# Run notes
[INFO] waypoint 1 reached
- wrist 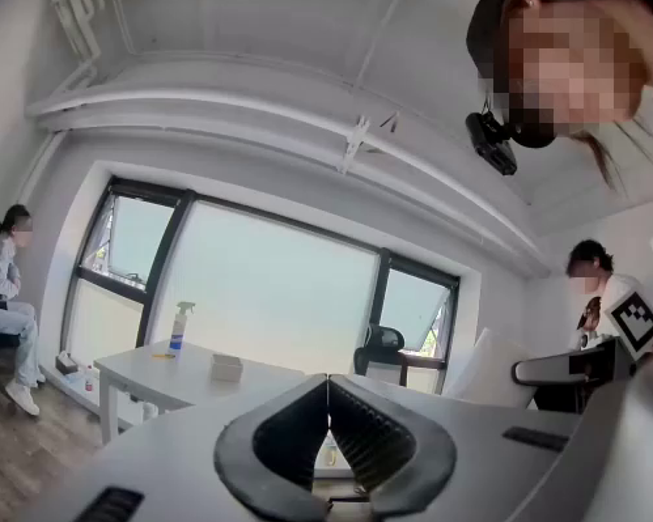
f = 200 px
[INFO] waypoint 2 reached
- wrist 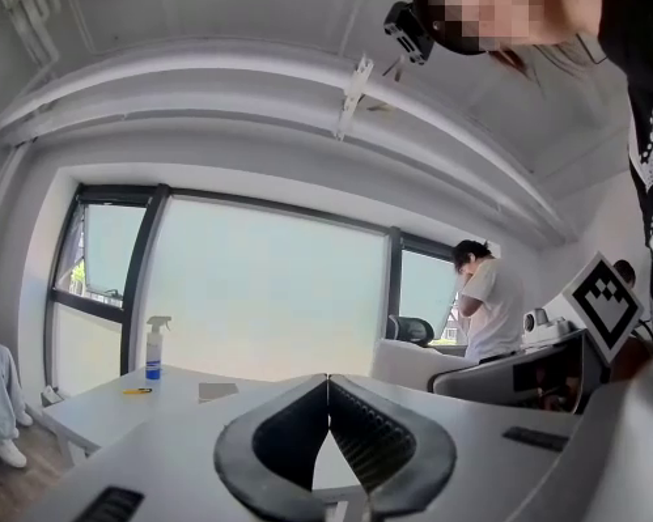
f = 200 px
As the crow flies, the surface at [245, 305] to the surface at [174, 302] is 1.5 ft.
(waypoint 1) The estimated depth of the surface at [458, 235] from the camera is 4.6 ft.
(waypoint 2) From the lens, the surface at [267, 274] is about 3.8 ft away.
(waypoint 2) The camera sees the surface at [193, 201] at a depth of 3.7 ft.
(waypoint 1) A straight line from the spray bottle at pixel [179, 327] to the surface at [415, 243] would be 4.8 ft long.
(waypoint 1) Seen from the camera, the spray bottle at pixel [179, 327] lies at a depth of 2.4 ft.
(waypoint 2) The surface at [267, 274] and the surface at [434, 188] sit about 3.9 ft from each other.
